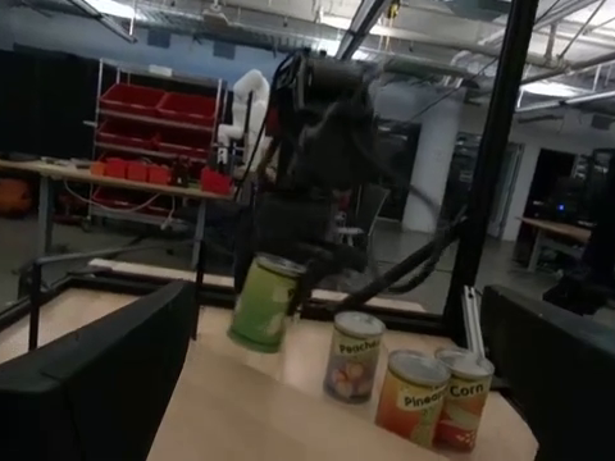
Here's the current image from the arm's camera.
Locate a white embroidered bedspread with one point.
white embroidered bedspread not visible
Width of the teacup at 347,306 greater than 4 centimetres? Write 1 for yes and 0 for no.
teacup not visible
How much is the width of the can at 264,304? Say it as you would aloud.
five centimetres
